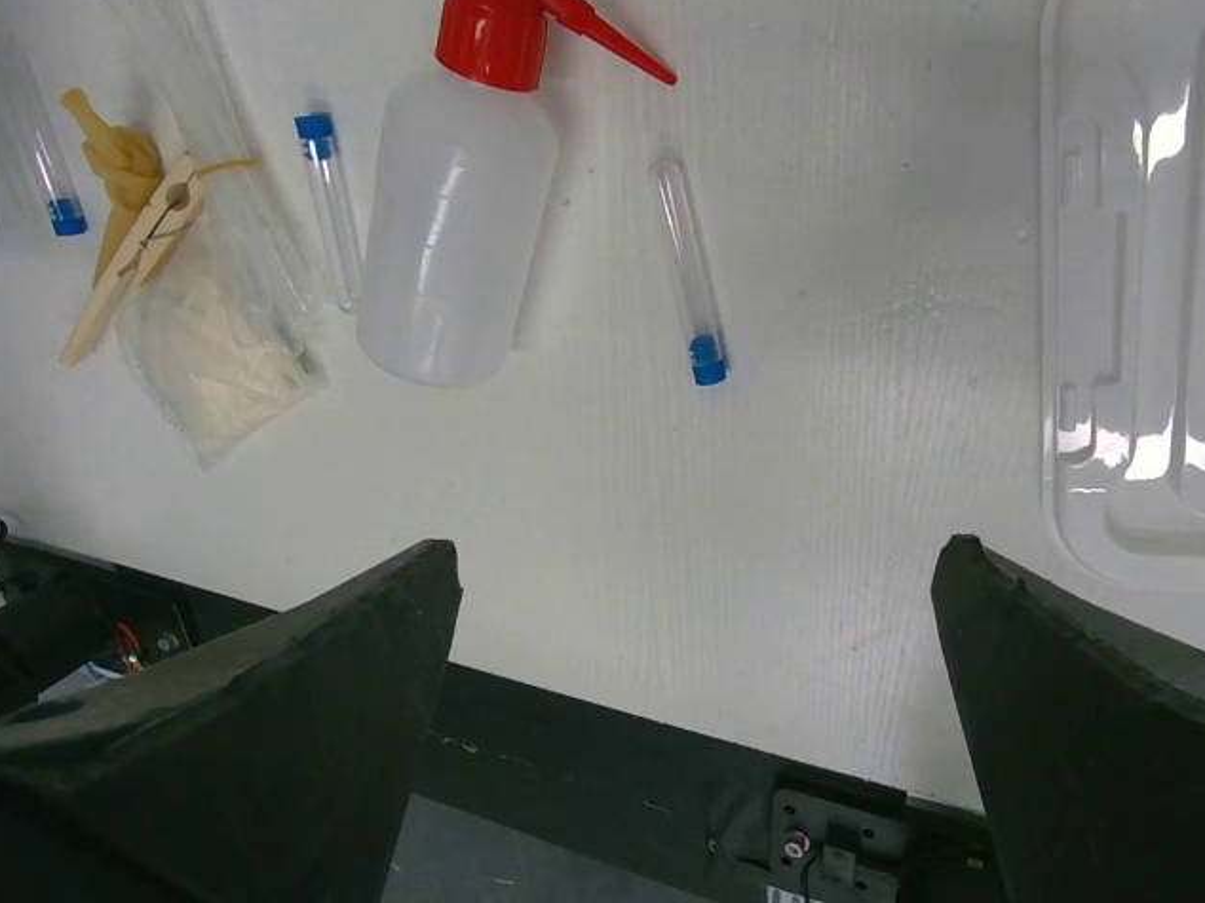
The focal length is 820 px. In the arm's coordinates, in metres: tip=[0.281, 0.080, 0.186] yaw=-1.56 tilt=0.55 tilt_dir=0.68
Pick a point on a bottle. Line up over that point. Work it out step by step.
Bottle: pixel (470, 137)
Spot straight below the gripper: (872, 304)
Error right in the picture ≈ -0.126 m
Error up in the picture ≈ 0.056 m
Picture right, in the arm's axes = (cos(yaw), sin(yaw)) = (cos(-1.56), sin(-1.56)) = (0.011, -1.000)
Picture up, in the arm's axes = (-sin(yaw), cos(yaw)) = (1.000, 0.011)
Move = error right × picture right + error up × picture up = -0.126 × (0.011, -1.000) + 0.056 × (1.000, 0.011) = (0.055, 0.127) m
New position = tip + move = (0.281, 0.080) + (0.055, 0.127) = (0.336, 0.207) m
Distance to move = √(0.055² + 0.127²) = 0.138 m
Already lined up (within 0.02 m)? 0.138 ≥ 0.02, so no
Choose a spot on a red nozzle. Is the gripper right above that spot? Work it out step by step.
Red nozzle: pixel (504, 46)
Spot straight below the gripper: (872, 304)
Error right in the picture ≈ -0.116 m
Error up in the picture ≈ 0.083 m
Picture right, in the arm's axes = (cos(yaw), sin(yaw)) = (cos(-1.56), sin(-1.56)) = (0.011, -1.000)
Picture up, in the arm's axes = (-sin(yaw), cos(yaw)) = (1.000, 0.011)
Move = error right × picture right + error up × picture up = -0.116 × (0.011, -1.000) + 0.083 × (1.000, 0.011) = (0.082, 0.117) m
New position = tip + move = (0.281, 0.080) + (0.082, 0.117) = (0.363, 0.197) m
Distance to move = √(0.082² + 0.117²) = 0.143 m
Lined up (within 0.02 m)? 0.143 ≥ 0.02, so no
